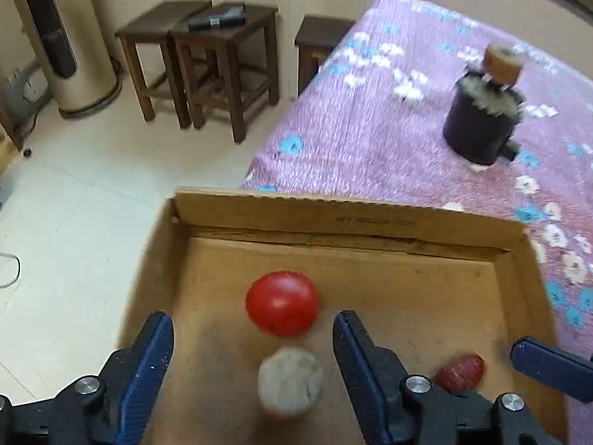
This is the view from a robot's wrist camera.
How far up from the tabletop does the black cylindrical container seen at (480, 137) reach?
about 3.8 cm
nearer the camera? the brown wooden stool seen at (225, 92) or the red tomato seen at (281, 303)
the red tomato
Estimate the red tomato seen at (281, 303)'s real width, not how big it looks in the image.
about 3.2 cm
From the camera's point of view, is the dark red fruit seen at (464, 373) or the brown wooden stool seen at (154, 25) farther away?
the brown wooden stool
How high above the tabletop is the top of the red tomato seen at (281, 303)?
about 3.4 cm
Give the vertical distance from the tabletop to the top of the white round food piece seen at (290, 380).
about 4.0 cm
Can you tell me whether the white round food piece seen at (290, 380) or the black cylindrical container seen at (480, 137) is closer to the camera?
the white round food piece
